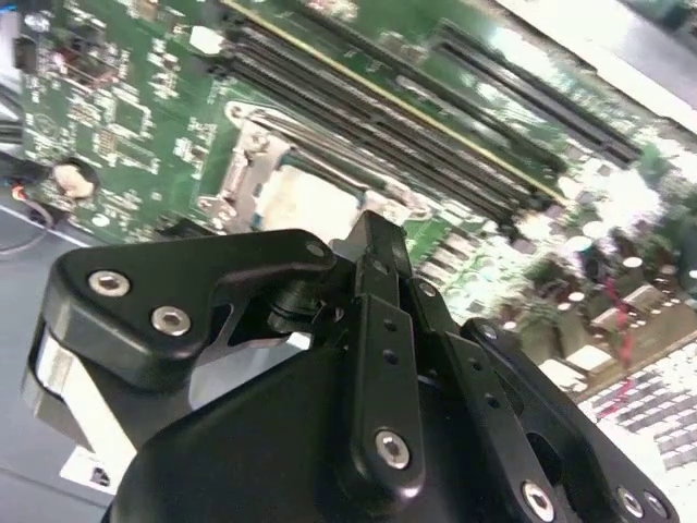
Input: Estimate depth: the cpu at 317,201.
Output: approx. 203 millimetres
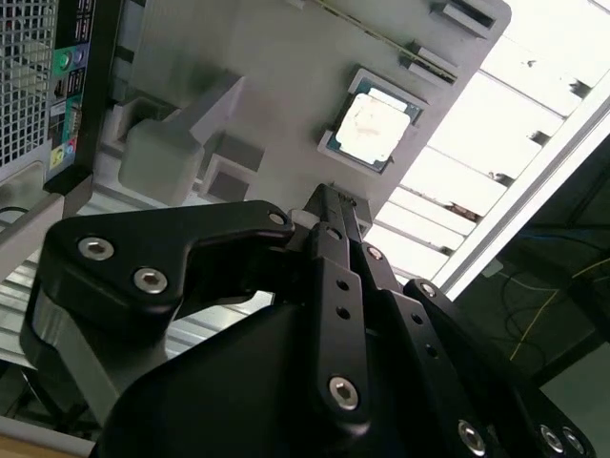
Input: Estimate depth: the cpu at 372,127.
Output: approx. 267 millimetres
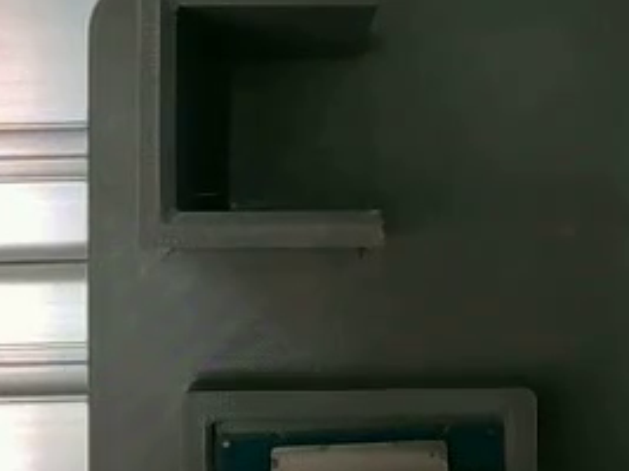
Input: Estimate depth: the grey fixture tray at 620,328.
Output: approx. 166 millimetres
